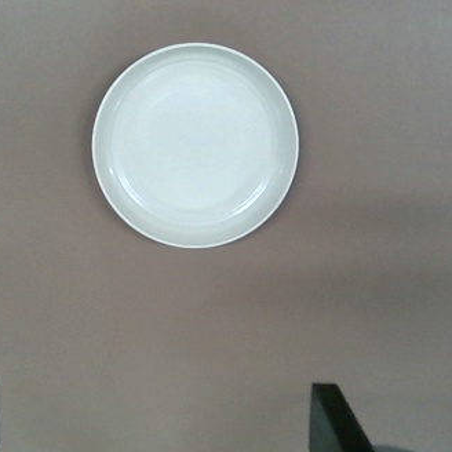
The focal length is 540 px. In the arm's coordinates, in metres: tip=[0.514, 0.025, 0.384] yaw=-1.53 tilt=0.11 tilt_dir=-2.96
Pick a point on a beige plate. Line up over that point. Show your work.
Beige plate: at (193, 144)
Going straight down, the gripper lands at: (173, 176)
Offset right in the picture ≈ 0.020 m
Offset up in the picture ≈ 0.032 m
Picture right, in the arm's axes = (cos(yaw), sin(yaw)) = (cos(-1.53), sin(-1.53)) = (0.041, -0.999)
Picture up, in the arm's axes = (-sin(yaw), cos(yaw)) = (0.999, 0.041)
Move = offset right × picture right + offset up × picture up = 0.020 × (0.041, -0.999) + 0.032 × (0.999, 0.041) = (0.033, -0.019) m
Target = tip + move = (0.514, 0.025) + (0.033, -0.019) = (0.547, 0.006) m
Length of the move = √(0.033² + (-0.019)²) = 0.038 m
Lined up already (within 0.02 m)? 0.038 ≥ 0.02, so no
